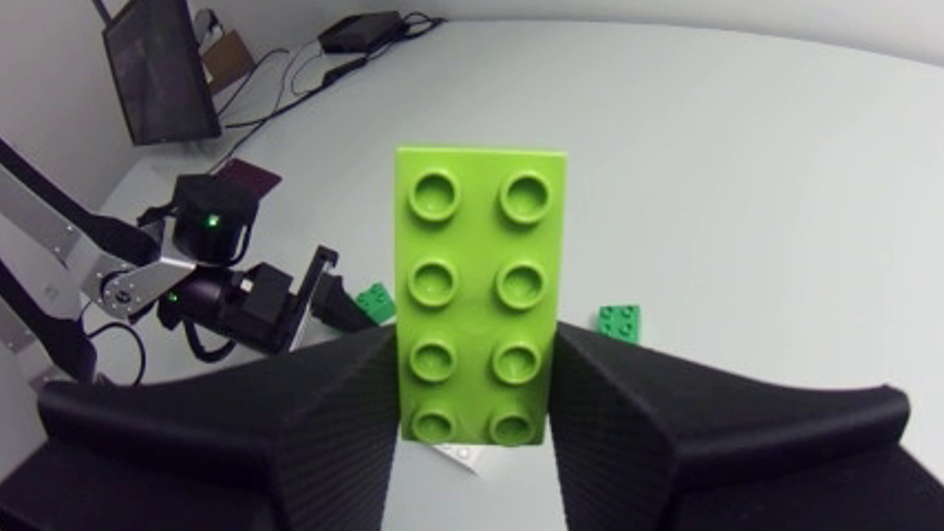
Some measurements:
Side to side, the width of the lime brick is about 3.2 cm.
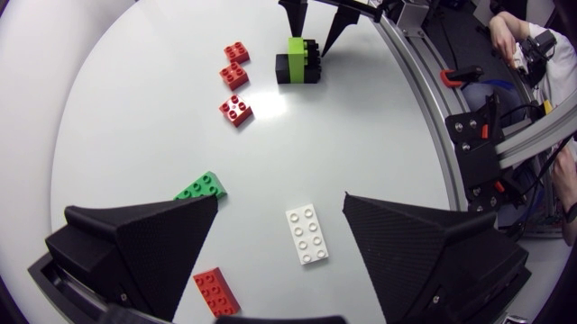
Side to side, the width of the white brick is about 3.1 cm.
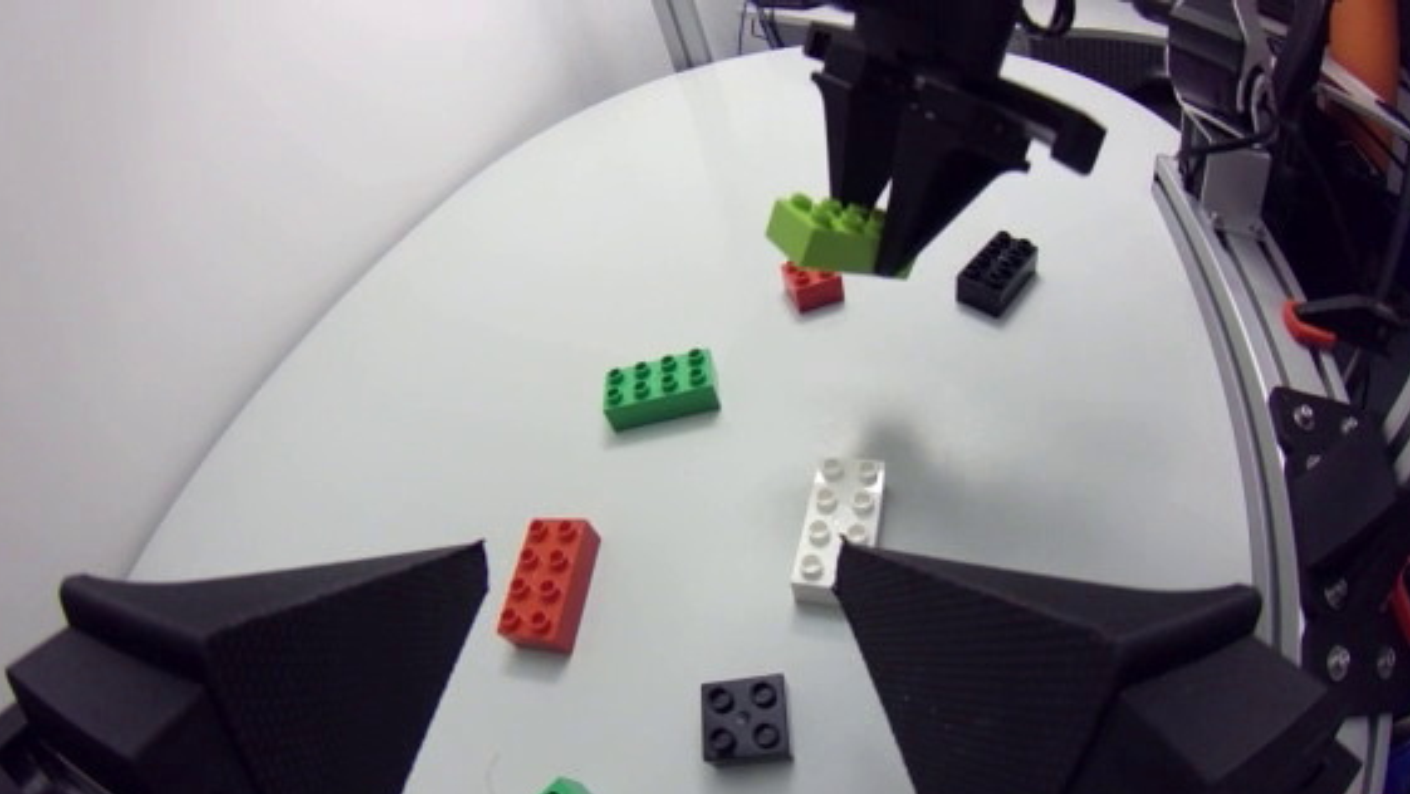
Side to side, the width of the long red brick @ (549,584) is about 3.5 cm.
